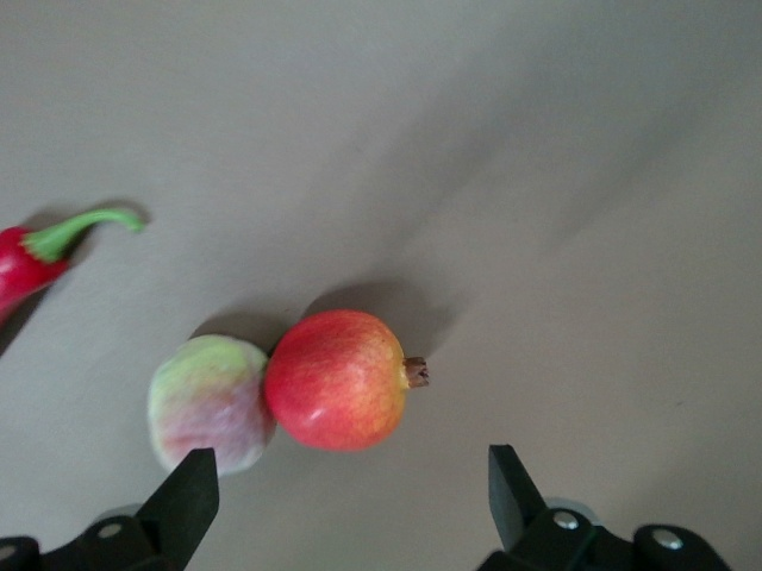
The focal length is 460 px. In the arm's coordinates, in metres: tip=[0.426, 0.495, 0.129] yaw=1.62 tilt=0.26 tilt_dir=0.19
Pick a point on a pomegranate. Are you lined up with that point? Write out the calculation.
Pomegranate: pixel (337, 377)
Spot straight below the gripper: (354, 370)
Offset right in the picture ≈ -0.008 m
Offset up in the picture ≈ -0.003 m
Picture right, in the arm's axes = (cos(yaw), sin(yaw)) = (cos(1.62), sin(1.62)) = (-0.049, 0.999)
Picture up, in the arm's axes = (-sin(yaw), cos(yaw)) = (-0.999, -0.049)
Move = offset right × picture right + offset up × picture up = -0.008 × (-0.049, 0.999) + (-0.003) × (-0.999, -0.049) = (0.003, -0.008) m
Goal = tip + move = (0.426, 0.495) + (0.003, -0.008) = (0.429, 0.487) m
Length of the move = √(0.003² + (-0.008)²) = 0.009 m
Lined up (within 0.02 m)? 0.009 < 0.02, so yes
